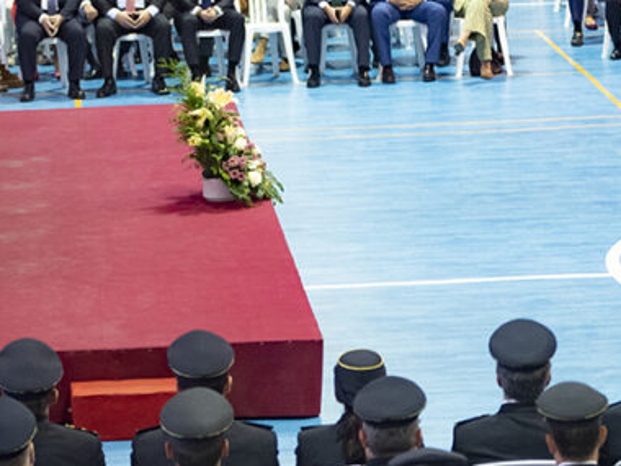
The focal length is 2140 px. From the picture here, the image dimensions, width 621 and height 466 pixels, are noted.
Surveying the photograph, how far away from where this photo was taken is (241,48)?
62.4ft

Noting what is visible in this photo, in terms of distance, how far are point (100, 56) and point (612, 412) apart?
1218 centimetres

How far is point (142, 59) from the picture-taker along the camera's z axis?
1991cm

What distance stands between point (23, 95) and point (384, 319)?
25.4 feet

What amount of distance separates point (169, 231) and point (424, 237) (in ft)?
6.06

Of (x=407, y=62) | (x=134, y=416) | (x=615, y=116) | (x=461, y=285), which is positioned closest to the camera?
(x=134, y=416)

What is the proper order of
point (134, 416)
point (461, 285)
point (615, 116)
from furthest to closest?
point (615, 116) → point (461, 285) → point (134, 416)

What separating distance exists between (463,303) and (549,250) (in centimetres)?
132

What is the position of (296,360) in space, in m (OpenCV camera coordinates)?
(-0.06, 0.60, 10.15)

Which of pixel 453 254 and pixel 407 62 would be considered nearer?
pixel 453 254

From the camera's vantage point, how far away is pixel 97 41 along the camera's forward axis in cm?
1866

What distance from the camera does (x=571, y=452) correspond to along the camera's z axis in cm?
630

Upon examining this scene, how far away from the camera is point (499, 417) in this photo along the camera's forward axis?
6986 millimetres

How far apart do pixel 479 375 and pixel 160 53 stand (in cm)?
866

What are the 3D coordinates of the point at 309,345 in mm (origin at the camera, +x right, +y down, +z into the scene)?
(-3, 532, 10120)

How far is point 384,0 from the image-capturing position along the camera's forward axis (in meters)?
19.3

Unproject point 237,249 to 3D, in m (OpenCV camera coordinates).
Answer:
(-0.41, 0.09, 12.07)

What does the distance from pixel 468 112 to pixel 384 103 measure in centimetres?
84

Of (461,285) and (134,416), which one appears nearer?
(134,416)

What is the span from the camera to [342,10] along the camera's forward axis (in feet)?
62.4

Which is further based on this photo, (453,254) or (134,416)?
(453,254)

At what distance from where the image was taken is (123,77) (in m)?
19.8

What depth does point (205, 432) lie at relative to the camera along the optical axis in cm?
636
